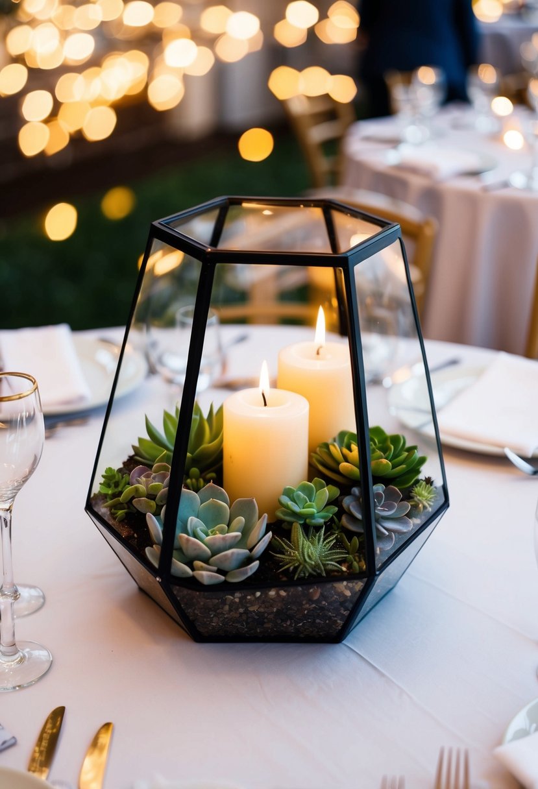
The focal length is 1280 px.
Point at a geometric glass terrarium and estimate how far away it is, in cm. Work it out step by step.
Position in the image: (272, 421)
Edges: (256, 639), (285, 200)
Size in pixels = √((285 - 256)² + (639 - 200)²) = 440 px
True size ≈ 32.1 cm
Depth = focal length × true size / size in pixels = 1280 × 32.1 / 440 = 93.4 cm
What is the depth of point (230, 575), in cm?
85.4
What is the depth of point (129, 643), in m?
0.908
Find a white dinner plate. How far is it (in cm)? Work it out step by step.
Position in the image: (442, 394)
Edges: (392, 383), (503, 452)
Size in pixels = √((503 - 392)² + (452 - 383)²) = 131 px
True size ≈ 12.0 cm
Depth = focal length × true size / size in pixels = 1280 × 12.0 / 131 = 117.3 cm
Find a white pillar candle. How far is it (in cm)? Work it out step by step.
Position in the image: (265, 444)
Edges: (260, 514), (265, 365)
Size in pixels = √((265 - 260)² + (514 - 365)²) = 149 px
True size ≈ 10.6 cm
Depth = focal length × true size / size in pixels = 1280 × 10.6 / 149 = 91.1 cm
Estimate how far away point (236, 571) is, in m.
0.853
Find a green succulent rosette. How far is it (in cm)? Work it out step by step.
Position in the image: (381, 457)
Edges: (310, 455), (425, 461)
Size in pixels = √((425 - 310)² + (461 - 455)²) = 115 px
True size ≈ 8.5 cm
Depth = focal length × true size / size in pixels = 1280 × 8.5 / 115 = 94.6 cm
